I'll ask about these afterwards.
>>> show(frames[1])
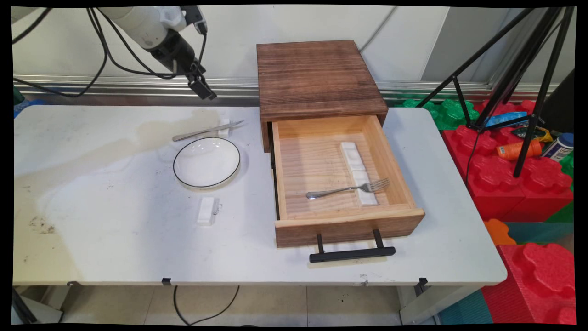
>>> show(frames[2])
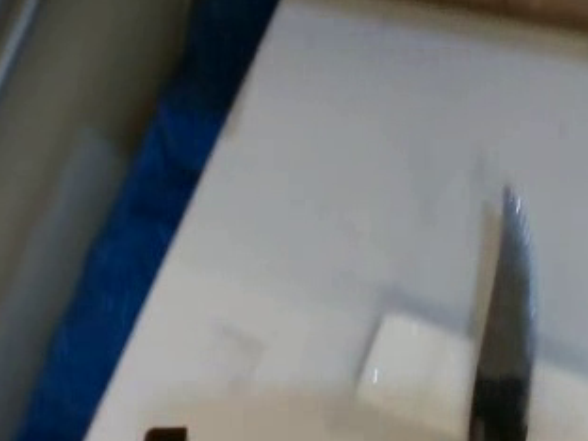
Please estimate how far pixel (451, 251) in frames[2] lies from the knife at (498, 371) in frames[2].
0.045 metres

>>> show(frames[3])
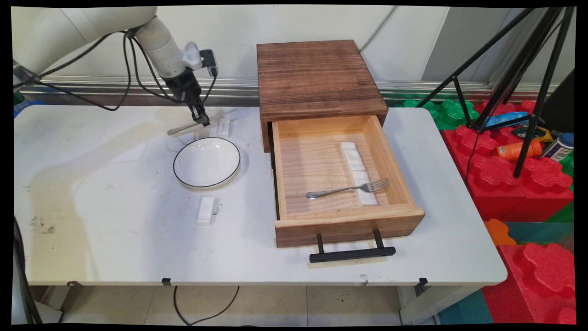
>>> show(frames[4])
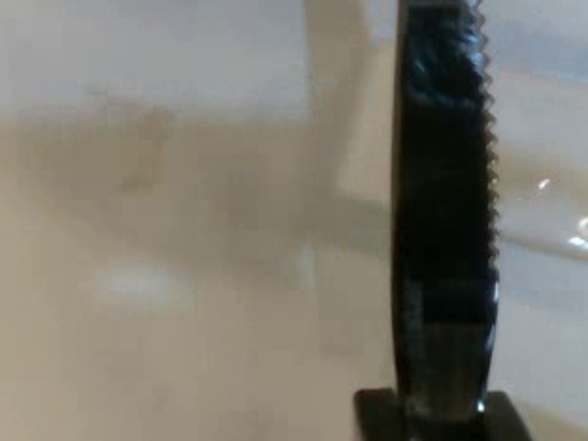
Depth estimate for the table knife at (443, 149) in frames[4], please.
0.149 metres

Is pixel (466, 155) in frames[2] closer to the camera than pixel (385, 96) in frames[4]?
Nope

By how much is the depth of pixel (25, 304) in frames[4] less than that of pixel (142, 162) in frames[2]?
0.384 metres

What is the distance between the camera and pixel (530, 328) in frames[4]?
0.235 metres

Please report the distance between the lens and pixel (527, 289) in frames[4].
0.234 metres

